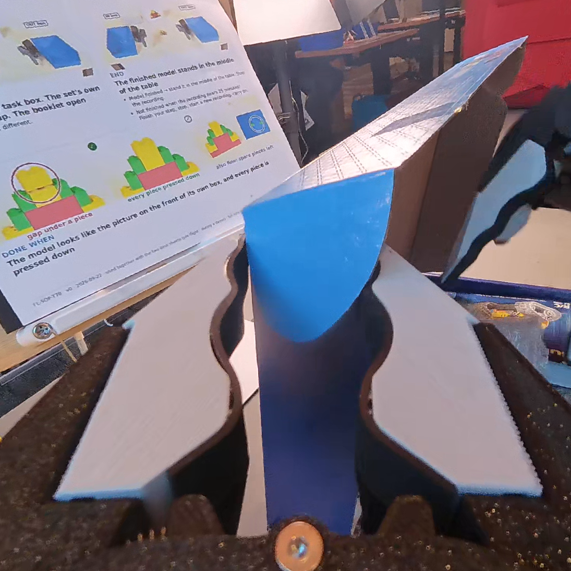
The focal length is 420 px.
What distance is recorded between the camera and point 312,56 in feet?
9.918

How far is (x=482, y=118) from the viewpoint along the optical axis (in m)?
0.315

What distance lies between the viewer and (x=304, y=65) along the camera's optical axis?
316.3 cm

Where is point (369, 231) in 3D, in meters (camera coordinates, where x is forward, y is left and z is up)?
(0.108, -0.023, 0.014)

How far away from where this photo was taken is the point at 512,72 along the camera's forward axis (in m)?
0.273

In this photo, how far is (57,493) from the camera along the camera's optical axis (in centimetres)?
6.5

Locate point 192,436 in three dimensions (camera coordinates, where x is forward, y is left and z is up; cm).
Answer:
(7.1, 1.5, -2.5)

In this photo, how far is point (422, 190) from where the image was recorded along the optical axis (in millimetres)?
339

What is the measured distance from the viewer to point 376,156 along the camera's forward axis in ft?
0.413

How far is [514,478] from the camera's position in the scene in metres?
0.062

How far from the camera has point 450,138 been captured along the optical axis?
0.327m

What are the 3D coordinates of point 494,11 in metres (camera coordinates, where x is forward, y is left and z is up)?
(0.897, -0.470, 0.613)
